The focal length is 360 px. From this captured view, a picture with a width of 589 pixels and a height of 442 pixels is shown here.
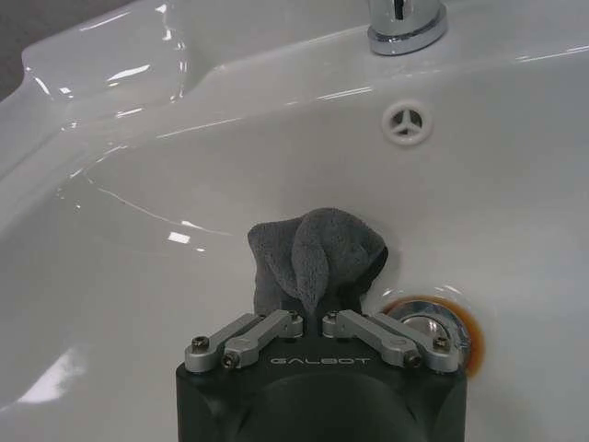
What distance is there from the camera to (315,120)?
0.23 metres

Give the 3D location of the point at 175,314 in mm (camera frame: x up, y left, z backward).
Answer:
(-72, 90, -283)

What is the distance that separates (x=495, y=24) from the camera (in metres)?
0.20

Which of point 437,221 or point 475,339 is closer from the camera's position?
point 475,339

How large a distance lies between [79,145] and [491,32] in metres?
0.33

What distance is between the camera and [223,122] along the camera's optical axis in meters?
0.25

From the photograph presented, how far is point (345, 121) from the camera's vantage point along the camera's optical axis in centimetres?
22.2

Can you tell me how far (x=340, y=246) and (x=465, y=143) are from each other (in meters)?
0.09

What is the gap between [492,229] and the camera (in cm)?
22.4

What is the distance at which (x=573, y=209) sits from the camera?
0.20 m

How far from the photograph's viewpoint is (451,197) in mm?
225

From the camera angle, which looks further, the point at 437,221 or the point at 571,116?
the point at 437,221

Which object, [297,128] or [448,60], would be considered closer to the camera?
[448,60]

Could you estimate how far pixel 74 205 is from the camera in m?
0.28

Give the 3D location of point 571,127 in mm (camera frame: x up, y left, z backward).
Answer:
(49, -144, -181)

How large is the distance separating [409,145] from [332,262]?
8.6cm

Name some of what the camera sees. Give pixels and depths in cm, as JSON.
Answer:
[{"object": "towel", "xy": [318, 253], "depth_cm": 19.1}, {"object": "drain", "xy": [433, 322], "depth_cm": 22.7}]

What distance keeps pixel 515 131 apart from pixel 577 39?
0.156 ft
